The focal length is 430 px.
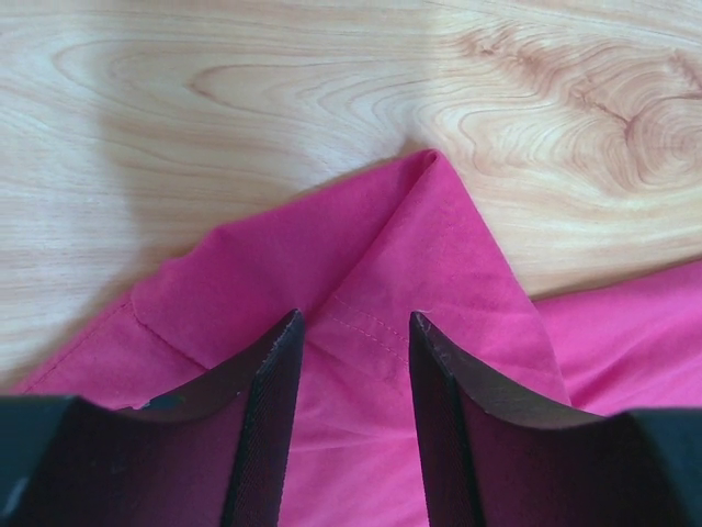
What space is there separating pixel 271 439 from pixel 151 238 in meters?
0.074

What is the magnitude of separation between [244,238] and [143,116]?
4.3 centimetres

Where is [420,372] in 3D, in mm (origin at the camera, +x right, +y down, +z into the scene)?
(17, 28, 114)

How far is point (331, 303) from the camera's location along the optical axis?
15.1 cm

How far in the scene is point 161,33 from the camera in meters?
0.110

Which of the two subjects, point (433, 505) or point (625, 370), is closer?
point (433, 505)

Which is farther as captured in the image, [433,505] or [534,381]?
[534,381]

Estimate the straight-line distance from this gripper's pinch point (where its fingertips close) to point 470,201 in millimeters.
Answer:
62

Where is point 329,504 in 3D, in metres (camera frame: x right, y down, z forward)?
(-0.014, 0.112, 0.200)

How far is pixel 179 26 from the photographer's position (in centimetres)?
11.0

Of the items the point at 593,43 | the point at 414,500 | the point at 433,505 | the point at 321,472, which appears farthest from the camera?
the point at 414,500

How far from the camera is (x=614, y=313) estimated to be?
21.5 cm

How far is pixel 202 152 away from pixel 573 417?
113 mm

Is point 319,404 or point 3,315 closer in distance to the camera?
point 3,315

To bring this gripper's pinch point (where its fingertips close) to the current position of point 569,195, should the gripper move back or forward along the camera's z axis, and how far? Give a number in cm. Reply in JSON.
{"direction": "forward", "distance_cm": 3.0}

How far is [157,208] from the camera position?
0.412 ft

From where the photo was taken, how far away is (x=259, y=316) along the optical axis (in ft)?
0.472

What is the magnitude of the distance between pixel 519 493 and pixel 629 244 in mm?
190

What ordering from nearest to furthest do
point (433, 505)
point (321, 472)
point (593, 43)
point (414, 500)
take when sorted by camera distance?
point (433, 505) < point (593, 43) < point (321, 472) < point (414, 500)

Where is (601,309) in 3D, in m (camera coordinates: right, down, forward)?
(0.121, 0.021, 0.210)

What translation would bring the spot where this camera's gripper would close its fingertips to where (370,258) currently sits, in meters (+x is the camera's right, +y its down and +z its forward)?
(0.005, -0.023, 0.000)

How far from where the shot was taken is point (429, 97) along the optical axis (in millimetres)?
141

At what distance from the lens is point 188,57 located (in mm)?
114

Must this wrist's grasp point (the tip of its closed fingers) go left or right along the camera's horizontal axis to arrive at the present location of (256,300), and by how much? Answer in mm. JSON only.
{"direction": "left", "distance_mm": 33}

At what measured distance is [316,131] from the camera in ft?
0.435

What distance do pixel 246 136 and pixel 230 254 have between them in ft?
0.118

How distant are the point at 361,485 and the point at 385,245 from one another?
124 millimetres
